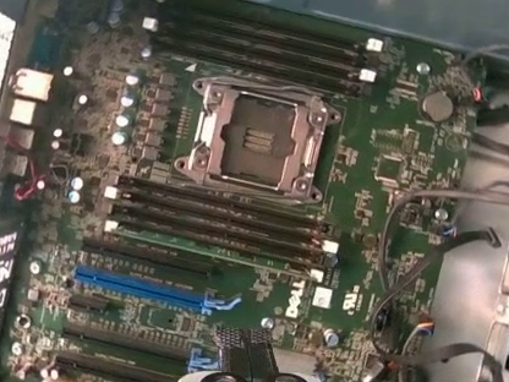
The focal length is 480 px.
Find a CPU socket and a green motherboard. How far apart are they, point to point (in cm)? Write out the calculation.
CPU socket: at (261, 134), depth ≈ 33.1 cm
Green motherboard: at (277, 257), depth ≈ 32.8 cm
Offset in the image plane ≈ 8.5 cm
Depth offset = 33.1 - 32.8 = 0.3 cm
Straight-line distance = √(offset in the image plane² + depth offset²) = √(8.5² + 0.3²) = 8.5 cm
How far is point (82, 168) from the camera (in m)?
0.334
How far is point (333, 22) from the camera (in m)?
0.331
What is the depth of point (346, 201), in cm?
33.1
